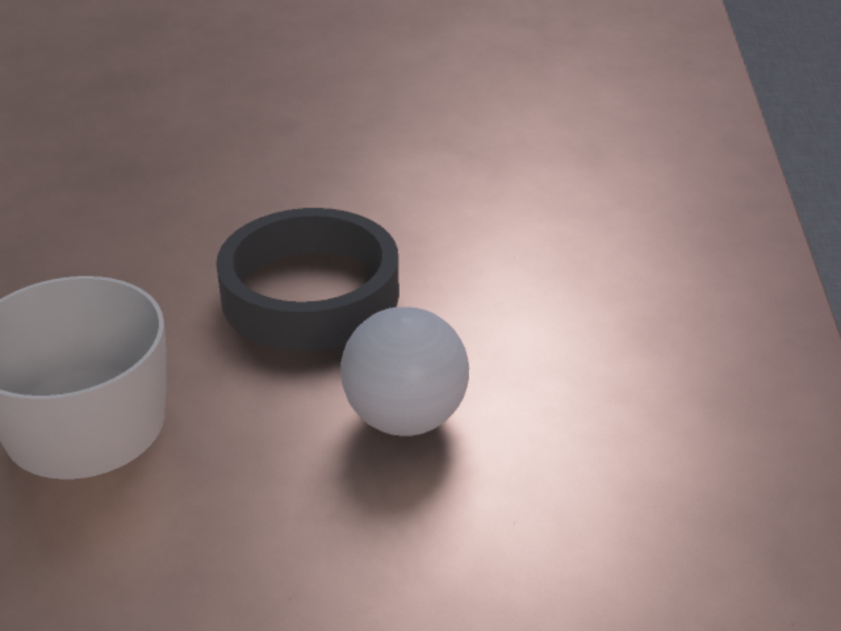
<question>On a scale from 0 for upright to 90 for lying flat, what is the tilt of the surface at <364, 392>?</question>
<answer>approximately 13 degrees</answer>
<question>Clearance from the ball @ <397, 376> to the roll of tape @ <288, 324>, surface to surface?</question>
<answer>approximately 3.3cm</answer>
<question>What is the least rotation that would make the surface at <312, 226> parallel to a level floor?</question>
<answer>approximately 90 degrees</answer>
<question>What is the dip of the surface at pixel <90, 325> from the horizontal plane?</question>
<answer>approximately 83 degrees</answer>
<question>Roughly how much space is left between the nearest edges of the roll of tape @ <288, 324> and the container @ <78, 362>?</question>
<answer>approximately 5.0cm</answer>
